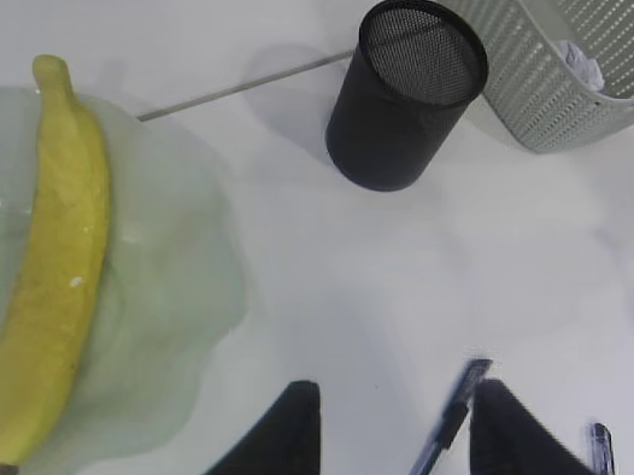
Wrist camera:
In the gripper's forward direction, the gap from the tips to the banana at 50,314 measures 0.161 m.
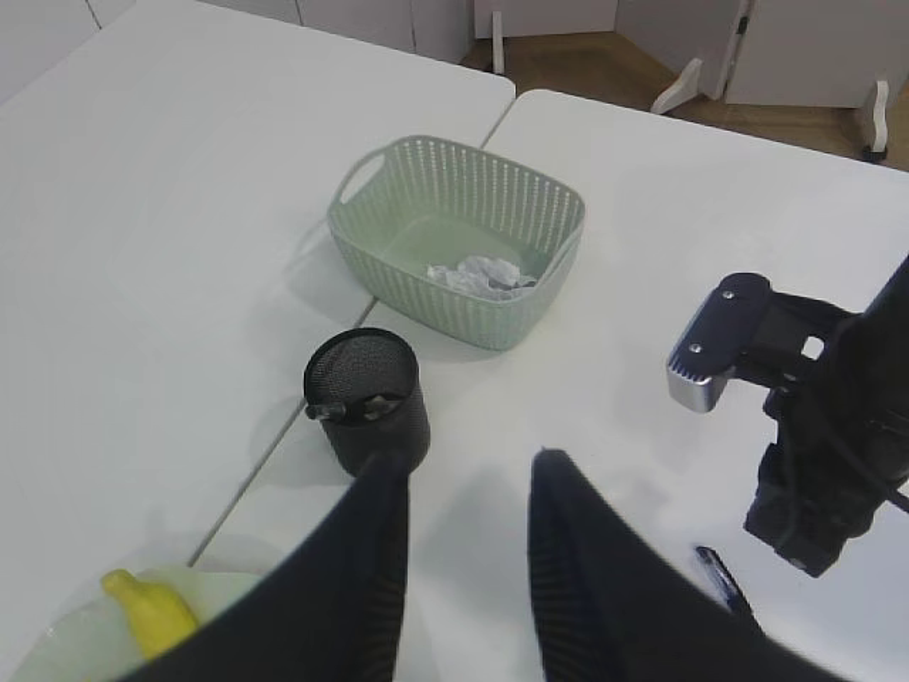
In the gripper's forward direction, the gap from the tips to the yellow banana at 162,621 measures 0.252 m.
